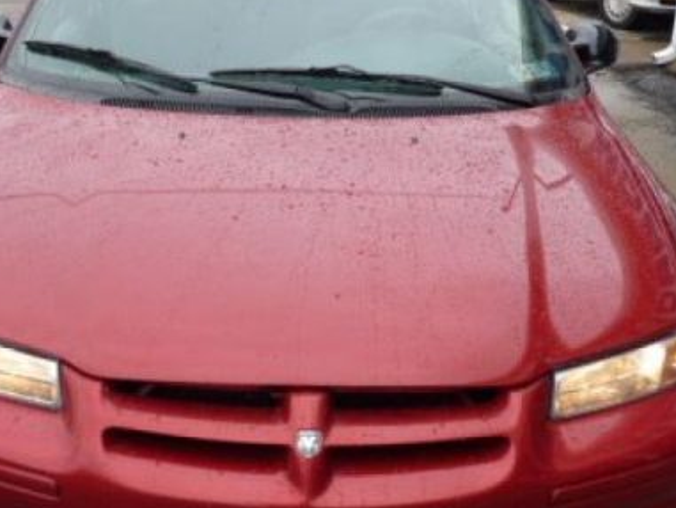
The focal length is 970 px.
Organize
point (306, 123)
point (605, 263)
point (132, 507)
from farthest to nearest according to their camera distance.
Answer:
point (306, 123)
point (605, 263)
point (132, 507)

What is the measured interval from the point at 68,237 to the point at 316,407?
2.17ft

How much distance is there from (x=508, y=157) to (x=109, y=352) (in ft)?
3.63

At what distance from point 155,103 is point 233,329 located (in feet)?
3.10

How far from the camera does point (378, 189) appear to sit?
2.18 meters

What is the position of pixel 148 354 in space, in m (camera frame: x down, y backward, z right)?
(0.18, -1.73, -0.34)

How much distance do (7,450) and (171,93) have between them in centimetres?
114

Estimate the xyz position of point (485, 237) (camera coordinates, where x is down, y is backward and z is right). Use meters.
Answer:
(-0.03, -2.06, 0.30)

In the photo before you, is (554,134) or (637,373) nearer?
(637,373)

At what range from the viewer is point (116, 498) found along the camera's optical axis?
169cm

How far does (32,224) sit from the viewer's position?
79.6 inches

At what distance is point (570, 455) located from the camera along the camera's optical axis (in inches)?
71.5

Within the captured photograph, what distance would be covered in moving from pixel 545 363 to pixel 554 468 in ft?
0.62

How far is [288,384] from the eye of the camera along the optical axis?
5.60 ft

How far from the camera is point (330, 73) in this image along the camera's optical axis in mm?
2667

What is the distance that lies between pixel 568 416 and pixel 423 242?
45 centimetres

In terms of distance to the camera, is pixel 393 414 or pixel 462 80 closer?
pixel 393 414

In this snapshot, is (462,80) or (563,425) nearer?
(563,425)

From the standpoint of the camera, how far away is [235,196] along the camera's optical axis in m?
2.10

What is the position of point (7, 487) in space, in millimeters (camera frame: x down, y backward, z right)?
(431, -1750, -609)

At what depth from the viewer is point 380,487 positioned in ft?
5.58

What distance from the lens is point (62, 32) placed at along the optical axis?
2835 millimetres

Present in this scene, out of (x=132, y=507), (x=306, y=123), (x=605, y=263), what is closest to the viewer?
(x=132, y=507)
